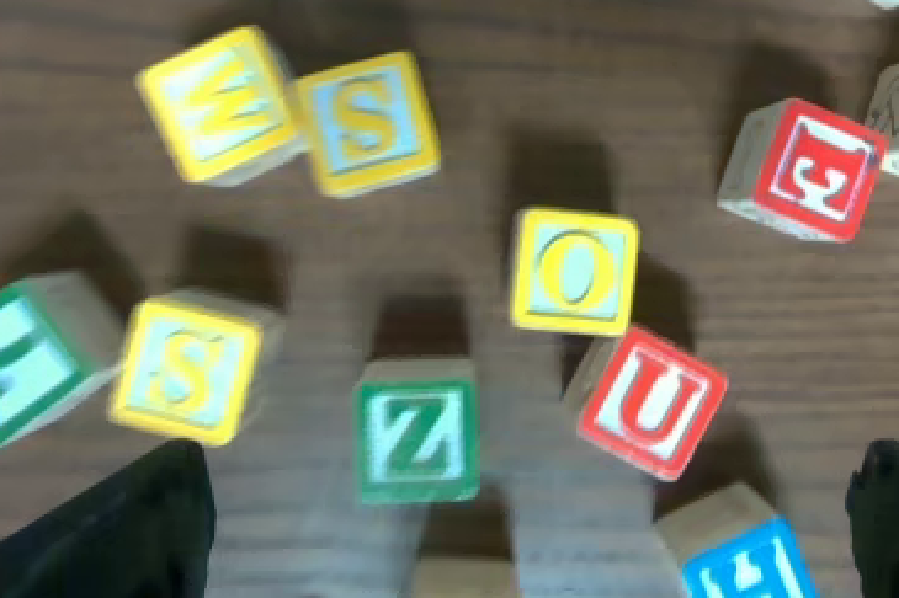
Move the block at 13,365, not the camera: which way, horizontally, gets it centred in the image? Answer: right
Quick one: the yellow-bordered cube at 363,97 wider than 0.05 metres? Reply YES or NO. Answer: NO
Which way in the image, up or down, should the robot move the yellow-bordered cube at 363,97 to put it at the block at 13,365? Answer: down
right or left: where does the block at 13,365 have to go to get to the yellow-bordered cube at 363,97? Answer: right
